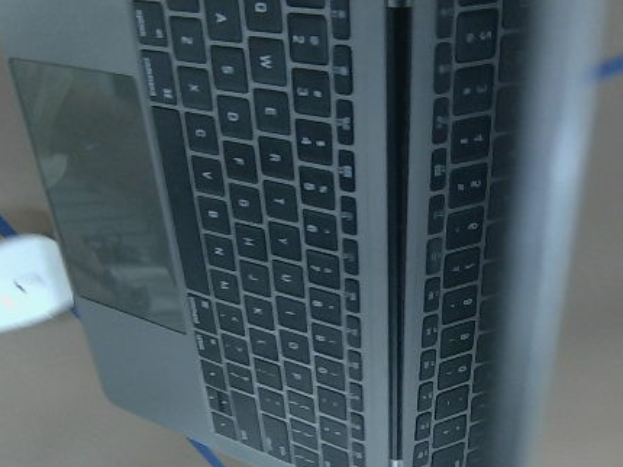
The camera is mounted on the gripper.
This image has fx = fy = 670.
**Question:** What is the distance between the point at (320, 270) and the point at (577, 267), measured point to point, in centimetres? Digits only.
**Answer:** 22.2

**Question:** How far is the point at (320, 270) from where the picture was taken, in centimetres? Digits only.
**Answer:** 28.1

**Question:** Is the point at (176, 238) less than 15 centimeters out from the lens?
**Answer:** No.

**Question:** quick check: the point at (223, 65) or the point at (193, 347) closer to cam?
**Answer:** point at (223, 65)

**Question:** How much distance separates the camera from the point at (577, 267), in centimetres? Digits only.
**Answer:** 42.5

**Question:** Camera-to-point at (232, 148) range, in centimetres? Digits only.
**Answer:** 27.3

